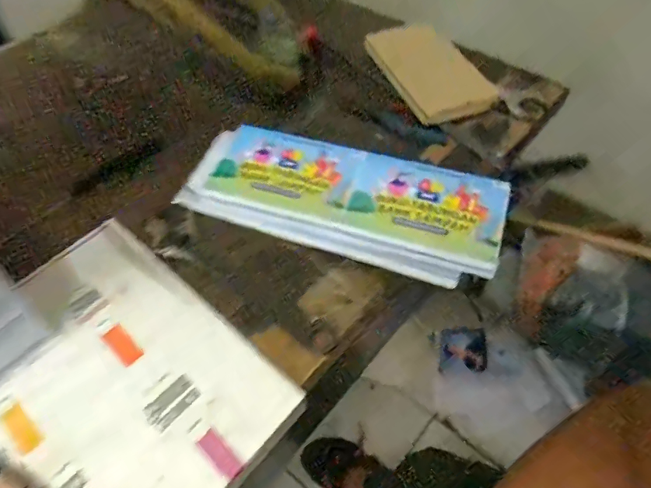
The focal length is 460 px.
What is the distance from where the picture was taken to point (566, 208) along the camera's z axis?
3.449 ft

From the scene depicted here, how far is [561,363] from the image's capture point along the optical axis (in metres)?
1.030

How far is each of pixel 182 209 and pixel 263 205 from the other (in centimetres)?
8.6

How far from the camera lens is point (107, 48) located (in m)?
0.661

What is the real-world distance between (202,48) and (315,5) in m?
0.176

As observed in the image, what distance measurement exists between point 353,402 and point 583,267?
0.612 m

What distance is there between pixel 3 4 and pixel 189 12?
0.836 ft

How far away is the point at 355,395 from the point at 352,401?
0.017m

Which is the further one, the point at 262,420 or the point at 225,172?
the point at 225,172

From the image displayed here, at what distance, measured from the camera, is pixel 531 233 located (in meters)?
1.043

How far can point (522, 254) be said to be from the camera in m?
1.048

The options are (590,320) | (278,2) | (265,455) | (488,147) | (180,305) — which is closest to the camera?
(265,455)

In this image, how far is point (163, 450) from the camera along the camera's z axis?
0.361 metres

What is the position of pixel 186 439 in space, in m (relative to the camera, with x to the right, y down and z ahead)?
(-0.110, 0.155, 0.365)

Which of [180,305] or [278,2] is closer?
[180,305]

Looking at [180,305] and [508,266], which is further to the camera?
[508,266]

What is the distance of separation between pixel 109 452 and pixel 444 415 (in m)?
0.875

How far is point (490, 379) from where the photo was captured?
1049mm

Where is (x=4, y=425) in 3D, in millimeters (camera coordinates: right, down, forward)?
(-255, 144, 366)

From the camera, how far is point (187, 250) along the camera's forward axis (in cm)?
46.1

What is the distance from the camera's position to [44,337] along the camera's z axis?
1.344 feet

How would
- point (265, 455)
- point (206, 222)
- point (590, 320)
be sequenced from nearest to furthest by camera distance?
point (265, 455) < point (206, 222) < point (590, 320)

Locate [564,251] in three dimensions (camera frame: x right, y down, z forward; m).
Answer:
(0.527, 0.016, 1.012)
